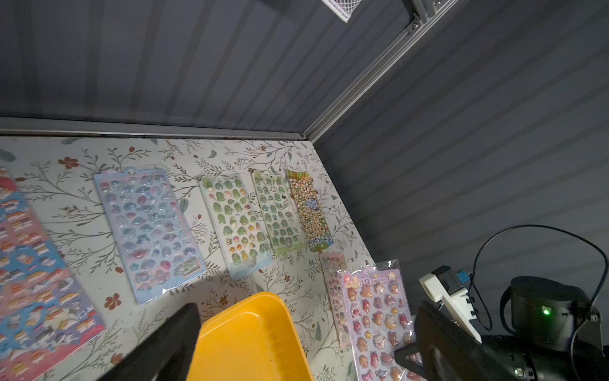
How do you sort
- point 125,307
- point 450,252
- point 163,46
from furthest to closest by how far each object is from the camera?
point 450,252 > point 163,46 > point 125,307

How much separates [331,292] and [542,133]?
0.558m

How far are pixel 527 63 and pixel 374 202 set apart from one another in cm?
45.3

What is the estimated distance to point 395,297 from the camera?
1.078 feet

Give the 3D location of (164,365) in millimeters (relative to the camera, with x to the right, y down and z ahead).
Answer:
(-47, 55, 74)

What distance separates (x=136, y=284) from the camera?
298 millimetres

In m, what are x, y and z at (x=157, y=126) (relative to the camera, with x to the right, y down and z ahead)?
(-0.292, -0.120, 0.436)

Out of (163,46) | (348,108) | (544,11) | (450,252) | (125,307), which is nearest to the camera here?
(125,307)

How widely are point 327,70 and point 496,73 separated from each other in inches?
15.11

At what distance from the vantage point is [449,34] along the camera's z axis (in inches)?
20.89

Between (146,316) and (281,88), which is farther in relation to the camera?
(281,88)

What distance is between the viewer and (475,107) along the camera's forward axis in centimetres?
52.0

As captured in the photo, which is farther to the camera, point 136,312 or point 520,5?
point 520,5

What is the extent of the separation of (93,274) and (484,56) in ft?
2.657

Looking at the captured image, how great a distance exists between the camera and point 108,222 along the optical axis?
0.309 metres

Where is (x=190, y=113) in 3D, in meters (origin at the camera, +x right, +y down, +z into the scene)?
(-0.240, -0.153, 0.462)

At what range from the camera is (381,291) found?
334 mm

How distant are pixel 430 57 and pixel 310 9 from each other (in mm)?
359

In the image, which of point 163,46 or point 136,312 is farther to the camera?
point 163,46

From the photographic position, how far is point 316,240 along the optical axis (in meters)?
0.569

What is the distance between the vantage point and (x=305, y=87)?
1.896 feet

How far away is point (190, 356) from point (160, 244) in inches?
11.91

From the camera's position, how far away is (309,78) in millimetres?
553
